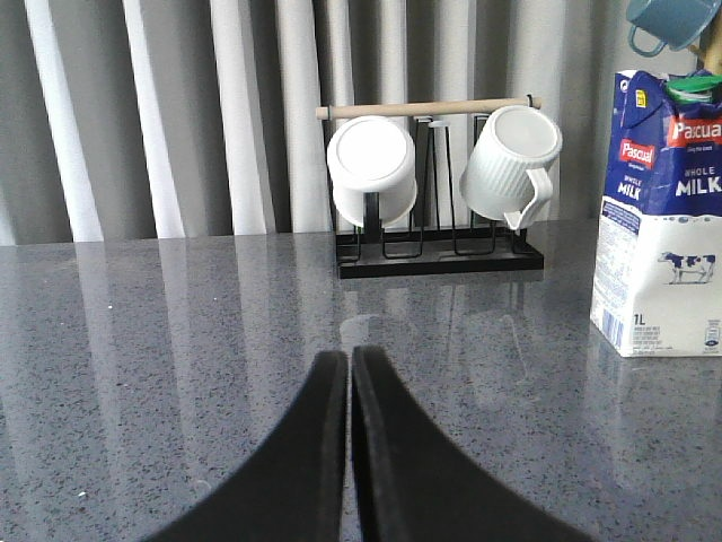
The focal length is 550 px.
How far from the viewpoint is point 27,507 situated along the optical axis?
287mm

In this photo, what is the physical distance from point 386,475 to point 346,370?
0.034 m

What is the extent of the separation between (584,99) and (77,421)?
0.732m

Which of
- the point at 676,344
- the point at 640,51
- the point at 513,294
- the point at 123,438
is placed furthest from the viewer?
the point at 640,51

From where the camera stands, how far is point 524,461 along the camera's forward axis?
1.006 feet

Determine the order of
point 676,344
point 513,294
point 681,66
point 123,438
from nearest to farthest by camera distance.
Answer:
point 123,438 < point 676,344 < point 513,294 < point 681,66

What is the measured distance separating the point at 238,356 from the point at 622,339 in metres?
0.291

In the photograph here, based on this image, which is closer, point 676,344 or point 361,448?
point 361,448

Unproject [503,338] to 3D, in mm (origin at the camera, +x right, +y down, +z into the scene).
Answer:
(114, 74, 447)

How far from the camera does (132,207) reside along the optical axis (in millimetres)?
790

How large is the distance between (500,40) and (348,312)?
18.35 inches

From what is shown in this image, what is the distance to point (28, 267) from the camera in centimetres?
67.3

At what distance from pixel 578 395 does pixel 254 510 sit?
34.6cm

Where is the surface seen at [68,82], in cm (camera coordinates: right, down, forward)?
(-37.2, -20.7, 70.7)

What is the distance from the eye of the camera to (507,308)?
0.502m

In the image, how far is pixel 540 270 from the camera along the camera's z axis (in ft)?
1.947

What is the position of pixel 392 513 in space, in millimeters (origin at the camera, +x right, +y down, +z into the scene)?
(4, 31, 65)

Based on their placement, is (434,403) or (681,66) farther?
(681,66)

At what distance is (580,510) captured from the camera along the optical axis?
27.1cm

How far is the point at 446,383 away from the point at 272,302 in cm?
21.4

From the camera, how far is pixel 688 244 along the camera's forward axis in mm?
379

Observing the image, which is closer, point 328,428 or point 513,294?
point 328,428

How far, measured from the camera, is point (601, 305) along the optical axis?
0.450 m
